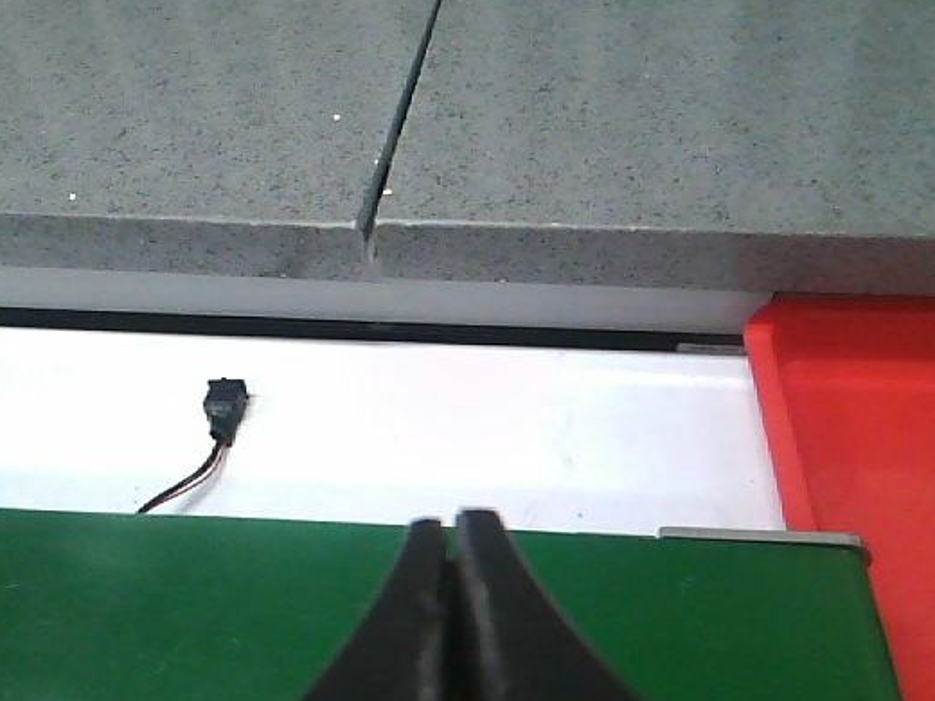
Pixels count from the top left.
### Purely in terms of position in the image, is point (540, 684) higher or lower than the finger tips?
lower

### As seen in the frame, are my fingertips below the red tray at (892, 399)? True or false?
true

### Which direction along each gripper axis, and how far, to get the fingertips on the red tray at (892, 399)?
0.237 metres right; 0.128 metres down; 0.346 metres forward

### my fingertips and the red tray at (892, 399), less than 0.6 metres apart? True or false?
true

